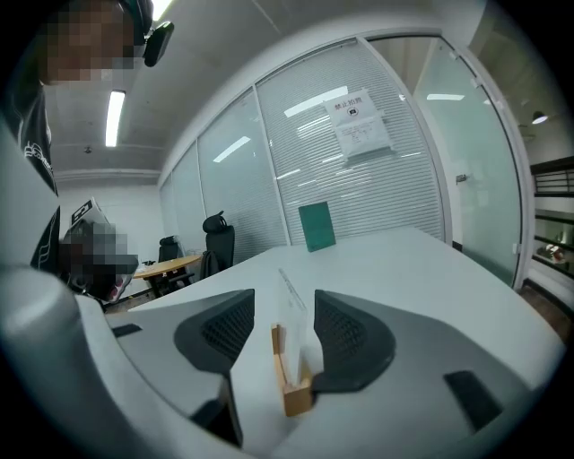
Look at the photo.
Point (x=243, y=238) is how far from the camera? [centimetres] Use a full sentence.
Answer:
Point (x=243, y=238) lies at roughly 132.0 centimetres from the camera.
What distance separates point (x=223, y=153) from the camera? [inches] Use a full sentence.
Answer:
From the lens, point (x=223, y=153) is about 51.4 inches away.
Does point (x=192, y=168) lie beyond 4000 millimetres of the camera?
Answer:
no
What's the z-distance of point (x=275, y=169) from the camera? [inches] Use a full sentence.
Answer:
Point (x=275, y=169) has a depth from the camera of 40.8 inches.
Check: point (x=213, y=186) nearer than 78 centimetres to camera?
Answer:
no
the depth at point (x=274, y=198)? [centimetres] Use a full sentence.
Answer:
The z-distance from the camera to point (x=274, y=198) is 107.7 centimetres.
